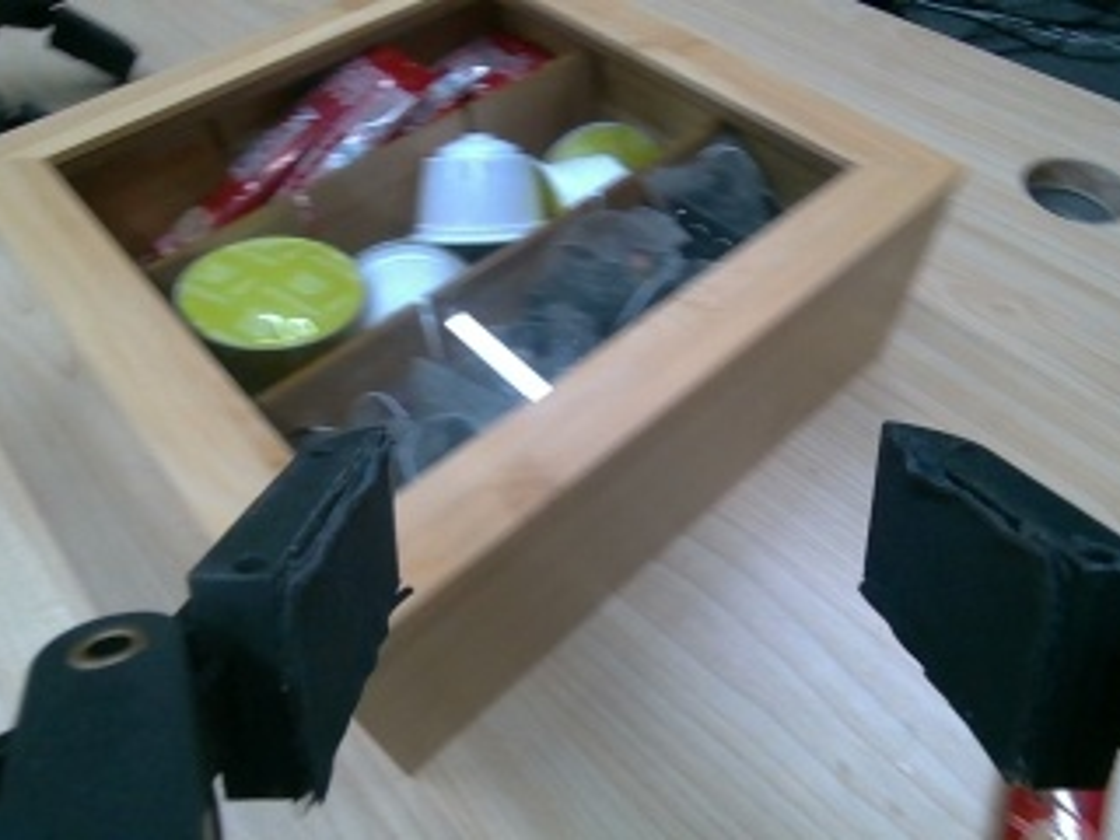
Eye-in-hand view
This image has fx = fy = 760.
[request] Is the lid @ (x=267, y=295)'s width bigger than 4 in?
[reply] No
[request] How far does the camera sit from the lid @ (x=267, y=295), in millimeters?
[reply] The camera sees the lid @ (x=267, y=295) at a depth of 225 mm.
